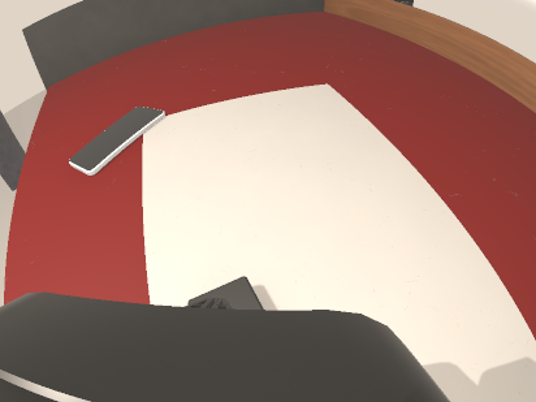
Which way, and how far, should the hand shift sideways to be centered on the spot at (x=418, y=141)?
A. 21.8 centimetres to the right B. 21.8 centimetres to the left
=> A
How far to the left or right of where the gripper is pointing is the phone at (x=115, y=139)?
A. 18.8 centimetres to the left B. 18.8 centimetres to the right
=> A
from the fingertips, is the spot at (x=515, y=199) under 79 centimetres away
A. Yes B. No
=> A
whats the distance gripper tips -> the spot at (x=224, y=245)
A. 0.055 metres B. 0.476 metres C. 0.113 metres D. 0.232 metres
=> C
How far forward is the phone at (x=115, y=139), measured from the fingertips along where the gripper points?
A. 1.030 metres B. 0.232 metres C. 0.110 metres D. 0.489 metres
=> B
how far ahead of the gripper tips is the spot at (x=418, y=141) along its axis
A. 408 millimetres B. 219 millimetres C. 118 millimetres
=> B
